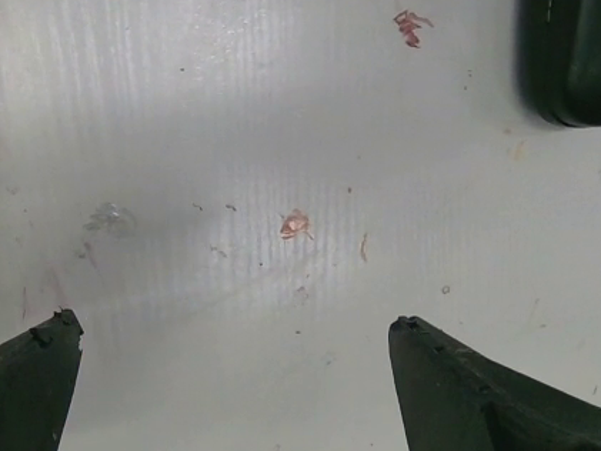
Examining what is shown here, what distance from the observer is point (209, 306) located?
218mm

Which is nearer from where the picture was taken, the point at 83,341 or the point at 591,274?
the point at 83,341

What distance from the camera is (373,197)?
0.241 meters

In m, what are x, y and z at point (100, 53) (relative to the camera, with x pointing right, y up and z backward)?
(-0.067, 0.058, -0.186)

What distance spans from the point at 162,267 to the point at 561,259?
205mm

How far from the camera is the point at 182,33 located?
19.6 centimetres

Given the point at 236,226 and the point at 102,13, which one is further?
the point at 236,226

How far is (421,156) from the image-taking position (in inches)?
9.73

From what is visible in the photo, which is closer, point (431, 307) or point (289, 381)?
point (289, 381)

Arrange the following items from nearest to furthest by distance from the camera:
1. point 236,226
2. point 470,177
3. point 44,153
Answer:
point 44,153
point 236,226
point 470,177

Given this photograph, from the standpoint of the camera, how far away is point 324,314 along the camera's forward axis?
0.241 m

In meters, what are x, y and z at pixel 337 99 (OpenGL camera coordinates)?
(0.014, 0.050, -0.226)

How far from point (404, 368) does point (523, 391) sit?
4.7 cm

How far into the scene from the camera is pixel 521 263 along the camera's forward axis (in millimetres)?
283

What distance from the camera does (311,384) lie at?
0.245m

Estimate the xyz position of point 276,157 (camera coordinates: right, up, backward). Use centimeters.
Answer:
(-1.0, 2.6, -21.9)

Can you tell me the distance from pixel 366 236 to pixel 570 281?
0.424ft

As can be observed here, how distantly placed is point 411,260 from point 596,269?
0.119 meters

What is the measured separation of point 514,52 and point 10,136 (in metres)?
0.211

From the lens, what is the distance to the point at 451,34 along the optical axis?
24.2 centimetres

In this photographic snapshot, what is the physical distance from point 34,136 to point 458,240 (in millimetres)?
185

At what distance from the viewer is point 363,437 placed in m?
0.262

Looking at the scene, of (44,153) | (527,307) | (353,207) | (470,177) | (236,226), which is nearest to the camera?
(44,153)
